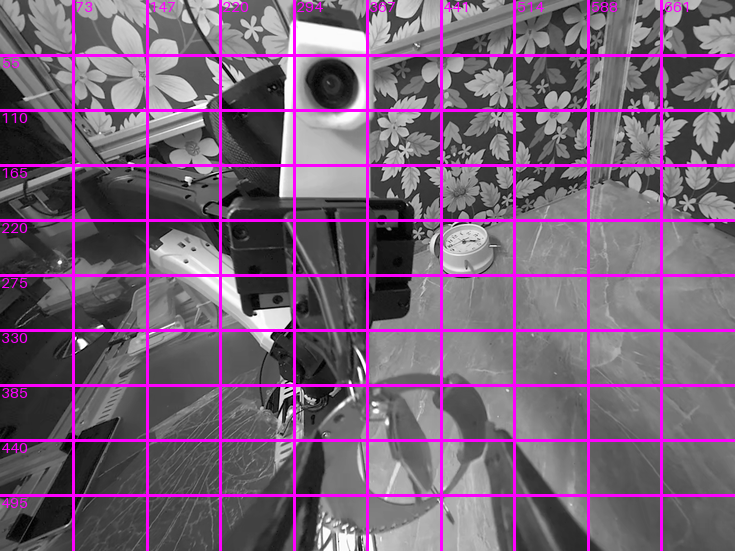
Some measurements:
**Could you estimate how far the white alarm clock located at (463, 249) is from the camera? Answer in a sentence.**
I'd say 64.4 cm.

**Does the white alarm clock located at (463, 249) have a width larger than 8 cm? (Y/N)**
Y.

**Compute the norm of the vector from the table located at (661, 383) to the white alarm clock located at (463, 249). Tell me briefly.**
Looks like 36.2 cm.

